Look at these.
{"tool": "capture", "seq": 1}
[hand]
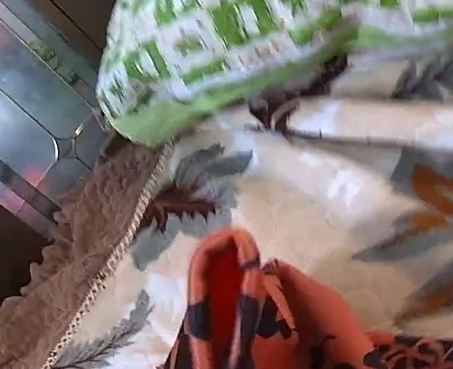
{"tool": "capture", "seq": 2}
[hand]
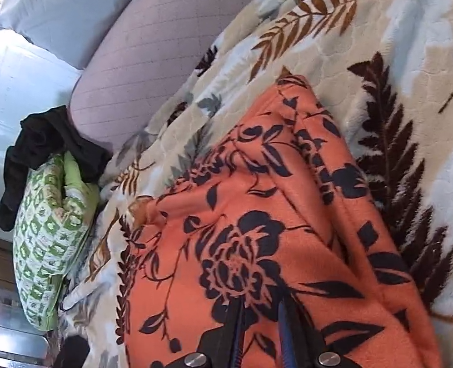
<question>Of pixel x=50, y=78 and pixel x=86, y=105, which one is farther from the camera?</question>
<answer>pixel x=50, y=78</answer>
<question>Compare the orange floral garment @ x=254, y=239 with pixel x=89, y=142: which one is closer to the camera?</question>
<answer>the orange floral garment @ x=254, y=239</answer>
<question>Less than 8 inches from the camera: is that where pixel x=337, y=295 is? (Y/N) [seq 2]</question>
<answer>Y</answer>
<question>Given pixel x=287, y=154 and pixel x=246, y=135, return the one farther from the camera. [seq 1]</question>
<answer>pixel x=246, y=135</answer>
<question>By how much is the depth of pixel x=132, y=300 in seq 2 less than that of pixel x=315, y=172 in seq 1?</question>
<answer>2.0 inches</answer>
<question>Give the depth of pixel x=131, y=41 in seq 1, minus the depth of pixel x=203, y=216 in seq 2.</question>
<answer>4.5 inches</answer>
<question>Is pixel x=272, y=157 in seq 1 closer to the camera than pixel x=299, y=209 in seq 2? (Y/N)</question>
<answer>N</answer>
